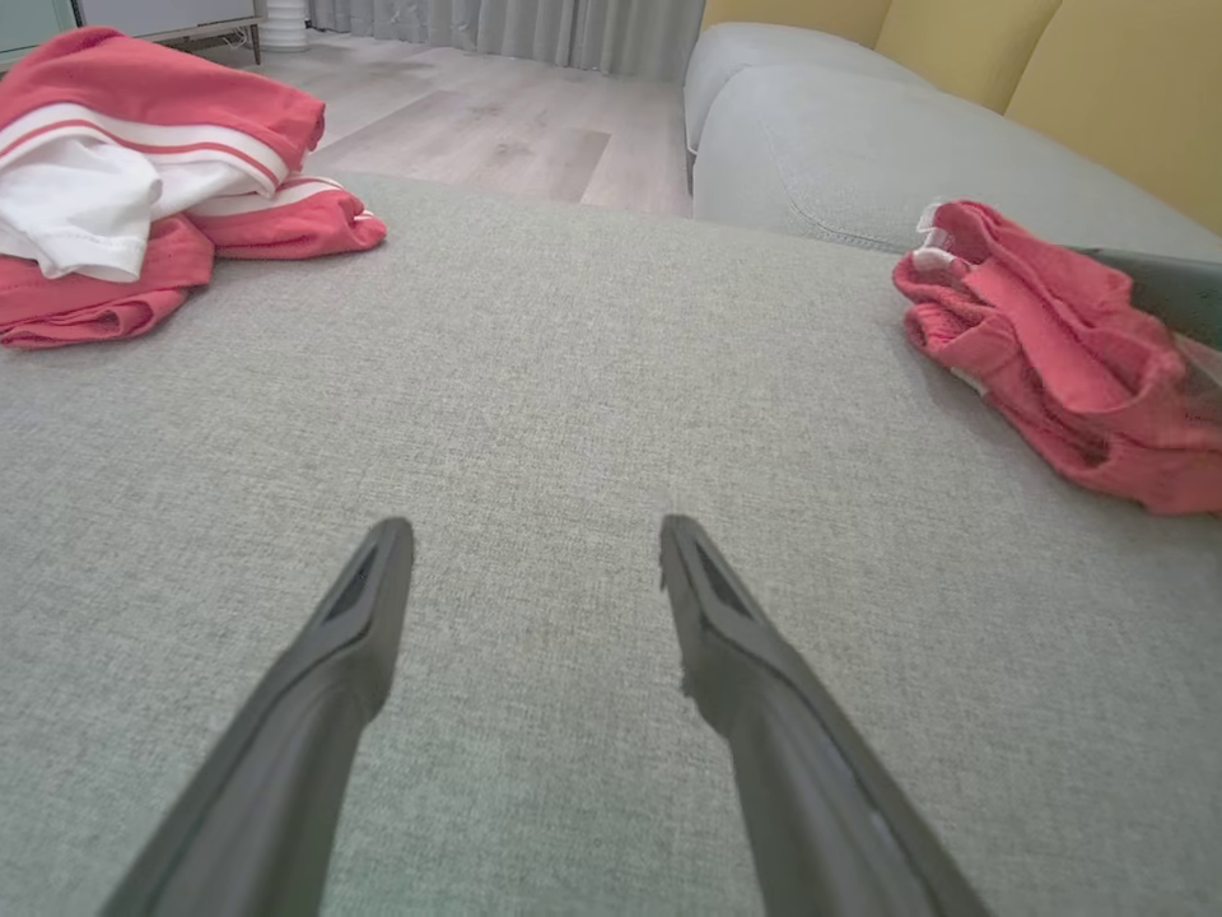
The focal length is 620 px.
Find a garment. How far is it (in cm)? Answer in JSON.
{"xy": [1027, 322], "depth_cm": 21.0}
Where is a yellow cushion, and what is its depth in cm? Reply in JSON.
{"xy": [960, 40], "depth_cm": 151.2}
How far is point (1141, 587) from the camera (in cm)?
17.6
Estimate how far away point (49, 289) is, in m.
0.224
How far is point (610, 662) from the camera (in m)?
0.150
